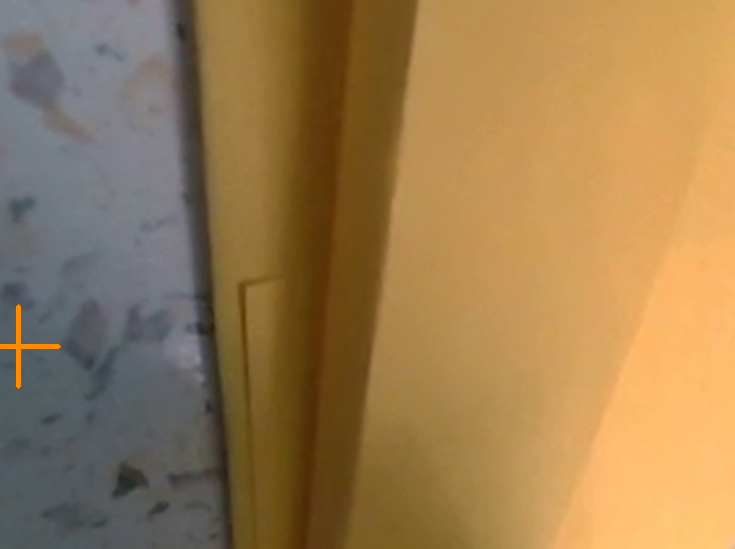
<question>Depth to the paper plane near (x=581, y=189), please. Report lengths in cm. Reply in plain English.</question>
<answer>It's about 7.6cm away.</answer>
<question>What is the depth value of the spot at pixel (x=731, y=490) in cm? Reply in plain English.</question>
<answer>About 10.6cm.</answer>
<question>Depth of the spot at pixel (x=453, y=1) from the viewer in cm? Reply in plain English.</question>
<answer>Its depth is about 6.4cm.</answer>
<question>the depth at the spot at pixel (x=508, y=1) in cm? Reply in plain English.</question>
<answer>Its depth is about 6.7cm.</answer>
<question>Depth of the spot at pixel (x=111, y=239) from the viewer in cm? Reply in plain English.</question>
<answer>That's 6.0cm.</answer>
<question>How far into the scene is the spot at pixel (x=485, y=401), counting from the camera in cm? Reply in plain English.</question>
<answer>7.6cm or so.</answer>
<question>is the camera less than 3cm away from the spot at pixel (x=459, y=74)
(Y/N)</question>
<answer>N.</answer>
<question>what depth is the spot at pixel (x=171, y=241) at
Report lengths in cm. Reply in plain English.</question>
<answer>Around 6.2cm.</answer>
